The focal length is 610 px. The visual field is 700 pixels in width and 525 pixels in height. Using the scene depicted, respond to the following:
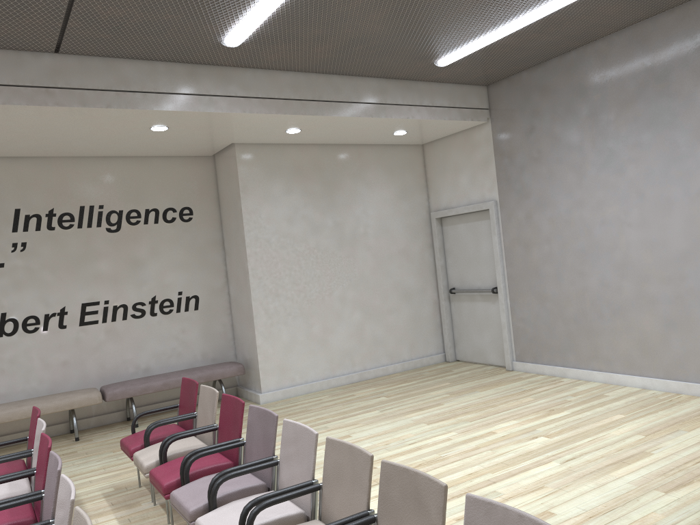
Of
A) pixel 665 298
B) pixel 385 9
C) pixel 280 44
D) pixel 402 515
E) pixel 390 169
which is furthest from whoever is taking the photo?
pixel 390 169

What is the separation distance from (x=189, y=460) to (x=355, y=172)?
589 cm

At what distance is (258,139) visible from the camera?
314 inches

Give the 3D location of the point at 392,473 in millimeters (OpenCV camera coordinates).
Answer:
(190, 934, 2693)

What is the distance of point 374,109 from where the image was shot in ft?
24.5

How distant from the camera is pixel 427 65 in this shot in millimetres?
7215

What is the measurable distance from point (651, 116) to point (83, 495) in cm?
672

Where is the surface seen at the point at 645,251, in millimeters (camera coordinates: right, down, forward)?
(3258, -123, 6681)

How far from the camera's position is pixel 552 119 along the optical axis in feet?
24.8

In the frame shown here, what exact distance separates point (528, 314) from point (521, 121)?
2577 mm

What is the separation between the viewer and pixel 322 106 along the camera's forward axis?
23.2 ft

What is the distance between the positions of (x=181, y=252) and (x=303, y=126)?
2.58 m

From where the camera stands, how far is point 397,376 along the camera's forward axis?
8.98 metres

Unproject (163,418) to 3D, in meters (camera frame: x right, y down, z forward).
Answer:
(-2.43, 2.02, 7.91)

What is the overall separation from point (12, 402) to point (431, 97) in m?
6.37

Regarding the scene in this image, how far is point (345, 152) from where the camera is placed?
29.6ft

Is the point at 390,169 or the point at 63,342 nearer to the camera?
the point at 63,342

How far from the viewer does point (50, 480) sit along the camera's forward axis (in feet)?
11.2

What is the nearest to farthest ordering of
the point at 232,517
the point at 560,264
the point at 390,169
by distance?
the point at 232,517
the point at 560,264
the point at 390,169

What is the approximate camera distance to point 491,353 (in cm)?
897

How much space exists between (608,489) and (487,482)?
2.81 feet

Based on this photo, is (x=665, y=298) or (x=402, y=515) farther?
(x=665, y=298)
